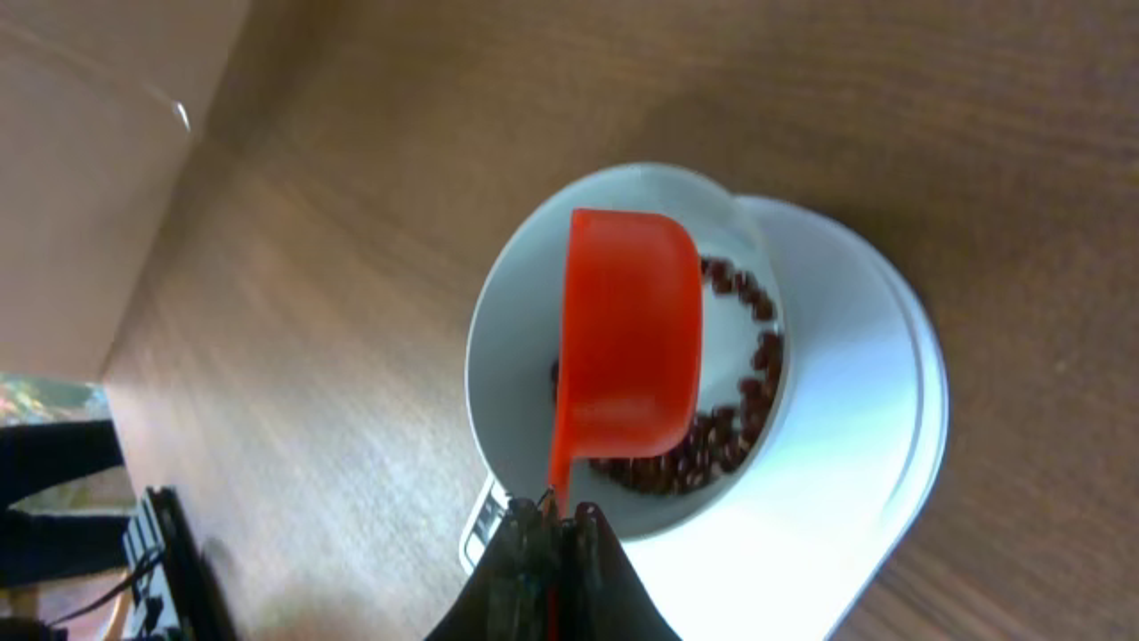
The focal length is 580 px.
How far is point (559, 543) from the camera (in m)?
0.08
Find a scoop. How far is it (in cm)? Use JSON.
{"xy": [630, 305], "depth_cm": 12.5}
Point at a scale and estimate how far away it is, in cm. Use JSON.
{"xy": [757, 572], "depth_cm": 18.9}
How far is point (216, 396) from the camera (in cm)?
55.7
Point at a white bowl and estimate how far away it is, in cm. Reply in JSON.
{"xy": [516, 323], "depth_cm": 23.0}
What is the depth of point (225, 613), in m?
0.46
